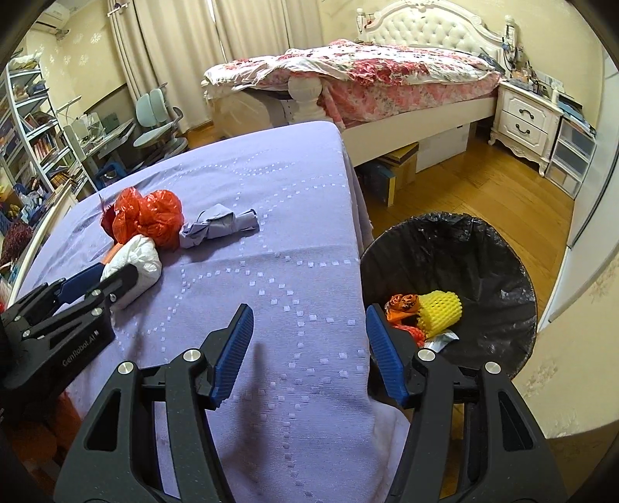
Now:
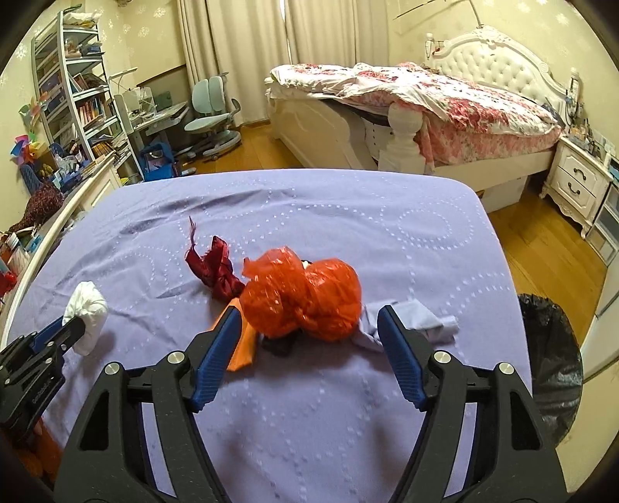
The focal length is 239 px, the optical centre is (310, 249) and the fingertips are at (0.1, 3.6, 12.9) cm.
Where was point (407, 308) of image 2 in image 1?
[210, 210]
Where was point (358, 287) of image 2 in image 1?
[174, 202]
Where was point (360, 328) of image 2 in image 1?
[180, 232]
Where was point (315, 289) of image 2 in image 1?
[141, 206]
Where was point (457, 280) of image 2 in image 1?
[277, 189]
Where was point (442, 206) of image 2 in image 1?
[288, 143]
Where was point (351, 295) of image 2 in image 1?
[165, 207]
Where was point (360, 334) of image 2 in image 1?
[181, 237]
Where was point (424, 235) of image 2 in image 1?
[261, 166]
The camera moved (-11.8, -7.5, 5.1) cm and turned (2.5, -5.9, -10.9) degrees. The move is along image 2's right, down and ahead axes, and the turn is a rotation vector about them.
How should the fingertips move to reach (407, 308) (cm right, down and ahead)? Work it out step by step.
Same point in image 1: (210, 210)
Lens distortion: too large to triangulate
Depth ≈ 14.1 cm
Right of the camera ≈ 6.2 cm
Down from the camera ≈ 3.7 cm
Offset = (right, down, depth) - fingertips = (6.2, 3.7, 14.1) - (0.1, 3.6, 12.9) = (6.1, 0.1, 1.2) cm
If I closed now, would that point be between the fingertips? no
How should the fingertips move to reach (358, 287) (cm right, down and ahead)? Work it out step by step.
Same point in image 1: (174, 202)
Lens distortion: too large to triangulate
Depth ≈ 13.9 cm
Right of the camera = (x - centre x) × depth / focal length = (358 - 310) × 13.9 / 239 = 2.8 cm
Down from the camera = (y - centre y) × depth / focal length = (287 - 249) × 13.9 / 239 = 2.2 cm
Offset = (right, down, depth) - fingertips = (2.8, 2.2, 13.9) - (0.1, 3.6, 12.9) = (2.7, -1.4, 1.0) cm
If I closed now, would that point be between the fingertips? maybe
